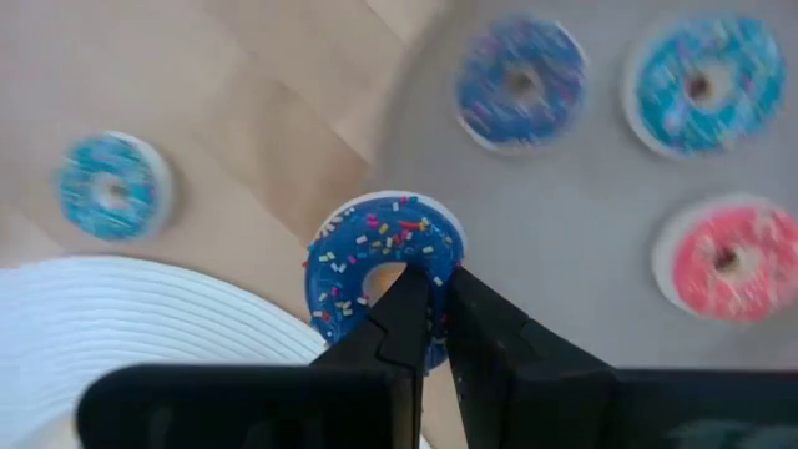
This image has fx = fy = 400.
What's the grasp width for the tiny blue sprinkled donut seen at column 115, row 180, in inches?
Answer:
about 1.9 inches
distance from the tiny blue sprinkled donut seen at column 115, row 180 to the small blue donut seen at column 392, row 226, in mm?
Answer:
about 145 millimetres
